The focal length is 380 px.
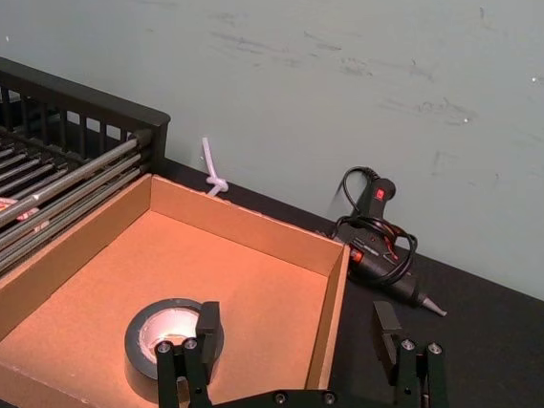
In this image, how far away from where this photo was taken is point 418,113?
0.361 m

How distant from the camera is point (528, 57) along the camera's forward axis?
31.3cm

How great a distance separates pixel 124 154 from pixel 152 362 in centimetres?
17.9

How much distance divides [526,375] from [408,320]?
101 mm

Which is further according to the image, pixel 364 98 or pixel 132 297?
pixel 364 98

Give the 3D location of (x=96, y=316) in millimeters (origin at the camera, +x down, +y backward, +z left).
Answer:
(78, -262, 121)

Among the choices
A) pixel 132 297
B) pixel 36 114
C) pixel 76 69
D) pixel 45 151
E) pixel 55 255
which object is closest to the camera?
pixel 55 255

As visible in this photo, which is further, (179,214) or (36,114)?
(36,114)

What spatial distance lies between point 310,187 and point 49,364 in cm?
29.4

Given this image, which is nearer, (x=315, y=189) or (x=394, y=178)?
(x=394, y=178)

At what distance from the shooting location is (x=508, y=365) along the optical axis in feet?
1.004

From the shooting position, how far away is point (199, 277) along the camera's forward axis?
12.32 inches

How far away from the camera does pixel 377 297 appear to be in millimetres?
340

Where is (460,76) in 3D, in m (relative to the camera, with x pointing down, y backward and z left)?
(-0.116, -0.336, -0.172)

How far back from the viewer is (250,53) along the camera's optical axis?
1.265ft

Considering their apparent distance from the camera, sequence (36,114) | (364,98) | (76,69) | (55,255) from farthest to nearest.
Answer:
(76,69), (36,114), (364,98), (55,255)

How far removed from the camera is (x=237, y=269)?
0.330 metres

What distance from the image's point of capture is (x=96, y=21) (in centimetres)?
42.8

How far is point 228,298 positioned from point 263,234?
0.072 meters

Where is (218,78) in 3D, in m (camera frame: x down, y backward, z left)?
(-0.136, -0.409, 0.058)

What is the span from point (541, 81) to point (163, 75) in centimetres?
37.7

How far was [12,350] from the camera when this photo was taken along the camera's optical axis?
232 millimetres
